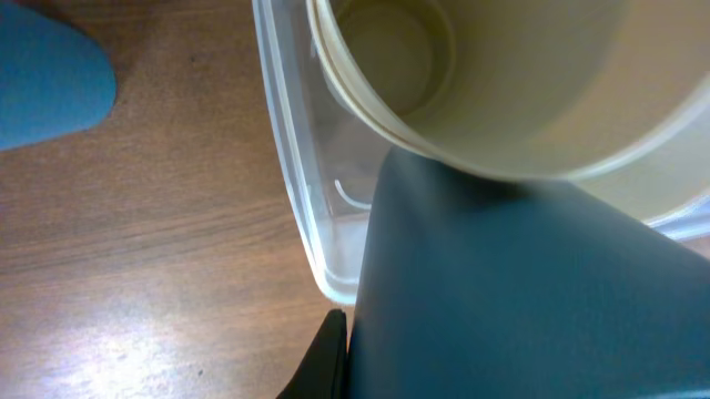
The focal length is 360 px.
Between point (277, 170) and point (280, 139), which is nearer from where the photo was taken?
point (280, 139)

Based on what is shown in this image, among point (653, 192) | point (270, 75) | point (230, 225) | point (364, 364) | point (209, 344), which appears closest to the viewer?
point (364, 364)

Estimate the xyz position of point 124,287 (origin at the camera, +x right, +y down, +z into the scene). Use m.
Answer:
(-0.186, 0.070, 0.287)

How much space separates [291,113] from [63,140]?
0.191 m

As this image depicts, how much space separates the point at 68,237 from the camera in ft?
0.890

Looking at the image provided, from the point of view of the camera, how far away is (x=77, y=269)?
0.279 metres

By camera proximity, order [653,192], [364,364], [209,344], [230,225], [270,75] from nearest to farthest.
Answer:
[364,364], [270,75], [653,192], [230,225], [209,344]

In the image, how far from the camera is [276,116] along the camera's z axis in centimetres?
17.2

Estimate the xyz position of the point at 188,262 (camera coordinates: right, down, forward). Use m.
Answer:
(-0.134, 0.049, 0.286)

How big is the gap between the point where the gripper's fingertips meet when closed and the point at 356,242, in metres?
0.200

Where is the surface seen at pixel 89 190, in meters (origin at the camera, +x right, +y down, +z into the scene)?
(-0.197, -0.008, 0.263)

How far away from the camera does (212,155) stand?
10.48 inches

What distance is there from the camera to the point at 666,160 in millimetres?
224

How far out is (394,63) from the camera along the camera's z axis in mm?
252

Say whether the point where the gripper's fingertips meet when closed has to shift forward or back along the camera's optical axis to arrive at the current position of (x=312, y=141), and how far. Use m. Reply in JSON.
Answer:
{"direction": "forward", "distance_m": 0.176}

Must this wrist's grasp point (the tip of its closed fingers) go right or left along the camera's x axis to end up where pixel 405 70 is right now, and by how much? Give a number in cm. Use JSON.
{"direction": "right", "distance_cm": 3.6}

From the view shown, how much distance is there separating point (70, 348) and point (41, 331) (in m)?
0.025

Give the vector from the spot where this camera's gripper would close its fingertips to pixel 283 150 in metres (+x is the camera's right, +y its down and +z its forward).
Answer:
(-0.034, -0.058, 0.081)

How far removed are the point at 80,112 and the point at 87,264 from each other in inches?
5.05

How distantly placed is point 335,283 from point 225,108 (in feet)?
0.495

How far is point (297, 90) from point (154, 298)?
0.204 metres

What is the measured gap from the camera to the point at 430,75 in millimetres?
249

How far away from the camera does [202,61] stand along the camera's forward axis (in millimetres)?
248

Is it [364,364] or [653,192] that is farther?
[653,192]

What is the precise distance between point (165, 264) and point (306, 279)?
0.112 metres

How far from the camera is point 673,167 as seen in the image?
0.220 metres

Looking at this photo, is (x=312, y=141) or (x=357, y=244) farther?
(x=357, y=244)
